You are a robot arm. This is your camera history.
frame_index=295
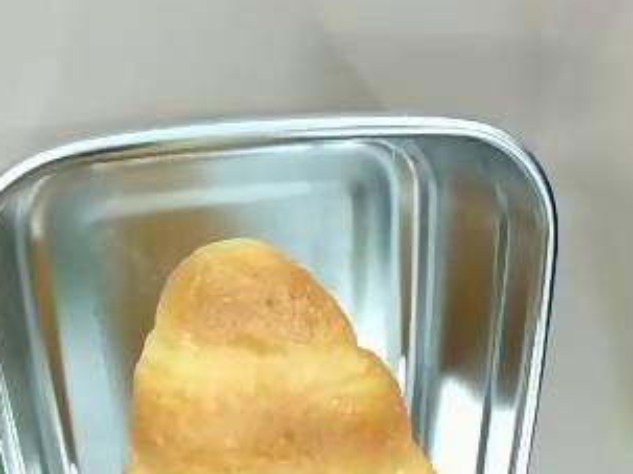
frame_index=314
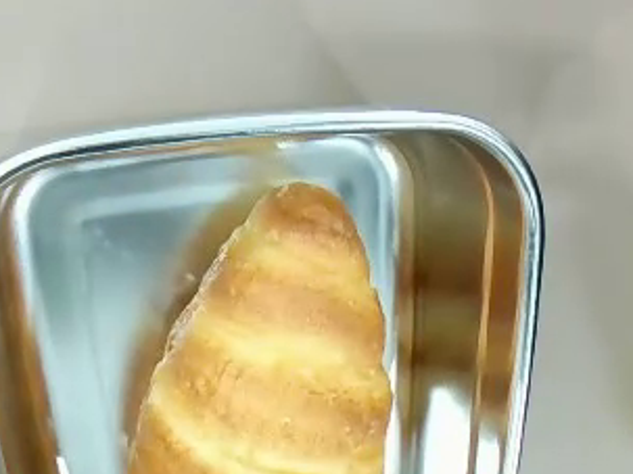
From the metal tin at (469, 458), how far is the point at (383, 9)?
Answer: My estimate is 12.3 centimeters.
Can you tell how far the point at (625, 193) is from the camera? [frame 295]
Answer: The point at (625, 193) sits about 23.4 centimeters away.
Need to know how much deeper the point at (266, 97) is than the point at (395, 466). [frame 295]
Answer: Roughly 7.8 centimeters farther from the camera.
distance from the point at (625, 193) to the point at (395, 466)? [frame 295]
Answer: That's roughly 15.7 centimeters.
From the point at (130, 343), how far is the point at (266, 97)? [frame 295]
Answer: Somewhere around 7.5 centimeters.
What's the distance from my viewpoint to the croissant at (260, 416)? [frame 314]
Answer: Estimated at 16.8 centimeters.
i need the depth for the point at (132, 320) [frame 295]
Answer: Somewhere near 19.7 centimeters.
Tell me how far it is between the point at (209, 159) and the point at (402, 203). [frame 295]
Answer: Estimated: 5.3 centimeters.
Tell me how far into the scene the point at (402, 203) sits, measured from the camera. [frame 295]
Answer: Roughly 20.5 centimeters.
